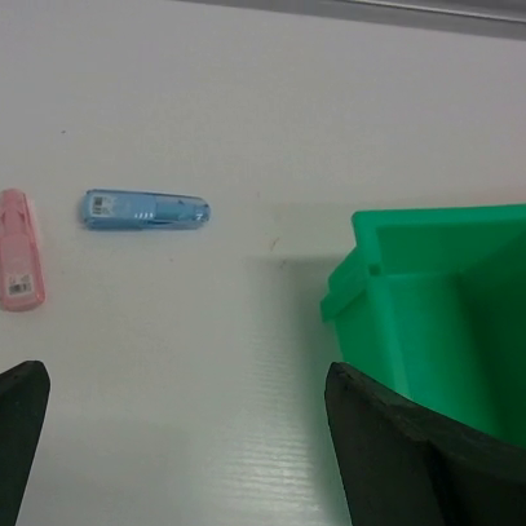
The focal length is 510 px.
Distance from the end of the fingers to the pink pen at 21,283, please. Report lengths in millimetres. 196 mm.
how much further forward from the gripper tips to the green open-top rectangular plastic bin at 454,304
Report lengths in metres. 0.142 m.
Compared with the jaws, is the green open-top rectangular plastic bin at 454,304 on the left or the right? Right.
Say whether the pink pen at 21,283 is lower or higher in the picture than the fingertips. Higher.
